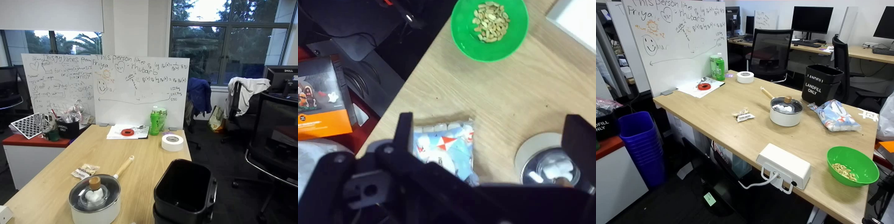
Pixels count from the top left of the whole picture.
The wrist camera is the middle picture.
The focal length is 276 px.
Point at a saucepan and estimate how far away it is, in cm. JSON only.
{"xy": [546, 160], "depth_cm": 64.5}
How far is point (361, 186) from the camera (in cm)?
11.1
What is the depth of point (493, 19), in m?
0.615
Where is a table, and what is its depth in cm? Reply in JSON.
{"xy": [536, 96], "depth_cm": 66.5}
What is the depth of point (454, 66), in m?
0.658
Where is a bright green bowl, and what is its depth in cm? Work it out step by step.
Pixel: (516, 37)
Edge pixels: (450, 22), (528, 22)
Apparent size = 528 − 450 = 78 px
Real size ≈ 15.7 cm
Depth = focal length × real size / apparent size = 276 × 15.7 / 78 = 55.6 cm
